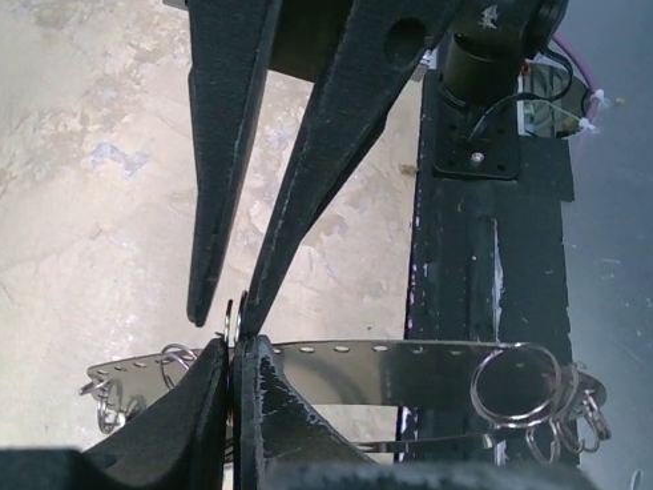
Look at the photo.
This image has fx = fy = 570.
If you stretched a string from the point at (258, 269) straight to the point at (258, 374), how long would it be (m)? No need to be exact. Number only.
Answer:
0.03
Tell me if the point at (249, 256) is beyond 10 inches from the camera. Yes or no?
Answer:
yes
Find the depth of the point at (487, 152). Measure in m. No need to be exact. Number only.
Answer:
0.50
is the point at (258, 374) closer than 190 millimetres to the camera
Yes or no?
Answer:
yes
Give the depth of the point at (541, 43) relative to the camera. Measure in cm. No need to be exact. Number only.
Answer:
43
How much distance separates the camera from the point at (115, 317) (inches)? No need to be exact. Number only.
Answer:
17
